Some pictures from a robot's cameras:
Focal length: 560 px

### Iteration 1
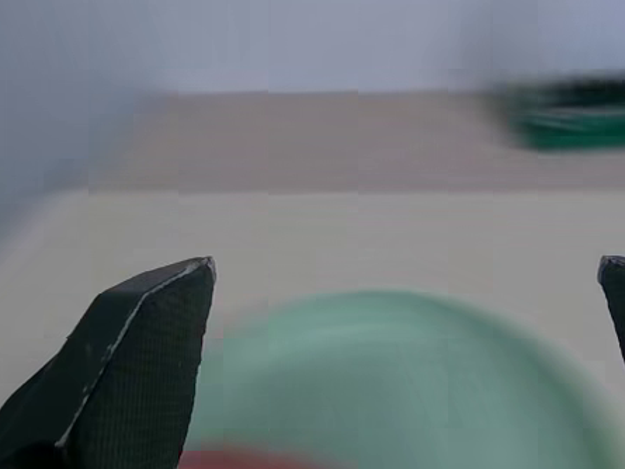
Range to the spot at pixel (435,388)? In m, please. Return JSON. {"estimate_m": 0.261}
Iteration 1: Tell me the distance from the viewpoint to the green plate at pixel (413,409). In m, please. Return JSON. {"estimate_m": 0.252}

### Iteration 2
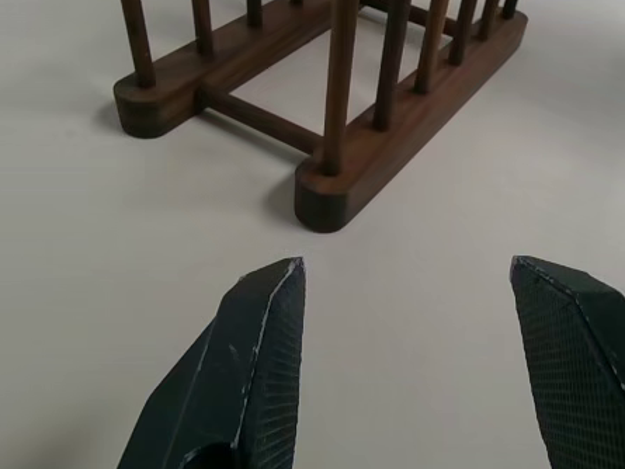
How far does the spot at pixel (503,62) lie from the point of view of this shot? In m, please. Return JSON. {"estimate_m": 0.318}
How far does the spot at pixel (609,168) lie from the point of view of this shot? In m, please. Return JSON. {"estimate_m": 0.253}
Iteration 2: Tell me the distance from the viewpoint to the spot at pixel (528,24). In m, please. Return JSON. {"estimate_m": 0.356}
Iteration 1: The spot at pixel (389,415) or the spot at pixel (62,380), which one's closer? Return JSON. {"estimate": "spot at pixel (62,380)"}
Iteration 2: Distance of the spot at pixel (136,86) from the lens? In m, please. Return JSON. {"estimate_m": 0.250}
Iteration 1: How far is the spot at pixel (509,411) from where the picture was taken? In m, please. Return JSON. {"estimate_m": 0.244}
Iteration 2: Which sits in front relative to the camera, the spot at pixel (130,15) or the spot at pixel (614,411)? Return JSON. {"estimate": "spot at pixel (614,411)"}
